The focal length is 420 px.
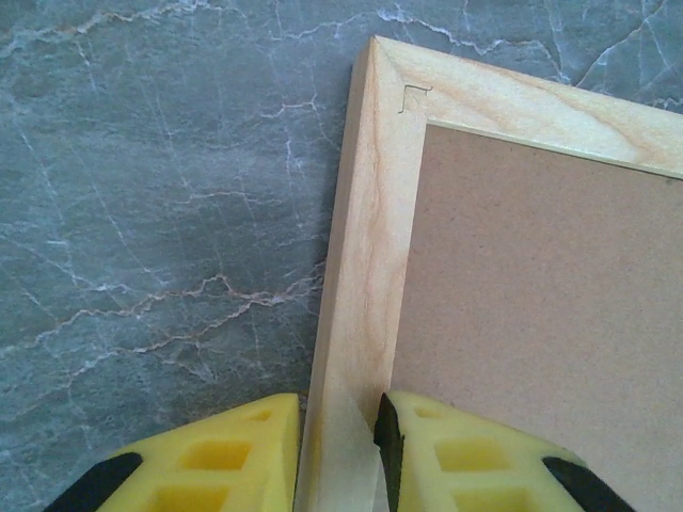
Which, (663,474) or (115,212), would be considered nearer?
(115,212)

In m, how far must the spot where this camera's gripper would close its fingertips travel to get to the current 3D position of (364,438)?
0.012

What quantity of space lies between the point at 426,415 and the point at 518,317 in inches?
1.95

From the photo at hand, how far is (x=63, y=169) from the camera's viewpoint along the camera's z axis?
0.089 m

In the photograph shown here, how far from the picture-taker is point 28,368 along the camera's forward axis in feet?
0.292

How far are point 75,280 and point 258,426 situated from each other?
0.052 meters

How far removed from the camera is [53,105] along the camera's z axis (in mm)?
87

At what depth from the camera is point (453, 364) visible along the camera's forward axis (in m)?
0.110

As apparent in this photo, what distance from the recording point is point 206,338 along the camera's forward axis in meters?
0.097

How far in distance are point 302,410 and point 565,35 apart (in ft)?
0.404

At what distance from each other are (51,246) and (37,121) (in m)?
0.026

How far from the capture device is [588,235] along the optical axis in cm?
11.7

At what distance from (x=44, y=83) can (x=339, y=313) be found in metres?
0.079

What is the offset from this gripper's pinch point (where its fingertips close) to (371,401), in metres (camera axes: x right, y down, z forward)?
(0.007, -0.001, 0.006)

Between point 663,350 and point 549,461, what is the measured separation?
95 mm

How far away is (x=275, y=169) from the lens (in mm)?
99

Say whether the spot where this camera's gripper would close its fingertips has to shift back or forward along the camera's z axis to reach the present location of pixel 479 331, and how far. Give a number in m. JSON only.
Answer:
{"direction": "forward", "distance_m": 0.018}

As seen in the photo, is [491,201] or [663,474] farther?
[663,474]

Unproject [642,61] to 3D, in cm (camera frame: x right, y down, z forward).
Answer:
(9.0, -5.8, 12.2)

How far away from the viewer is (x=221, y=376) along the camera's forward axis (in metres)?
0.099

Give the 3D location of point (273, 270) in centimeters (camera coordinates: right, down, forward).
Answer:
(-1.5, 0.3, 10.0)

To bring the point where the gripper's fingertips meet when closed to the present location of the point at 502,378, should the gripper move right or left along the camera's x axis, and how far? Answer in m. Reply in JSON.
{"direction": "right", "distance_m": 0.044}

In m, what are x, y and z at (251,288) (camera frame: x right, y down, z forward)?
(-0.020, 0.007, 0.099)

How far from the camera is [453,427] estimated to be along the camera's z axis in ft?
0.237
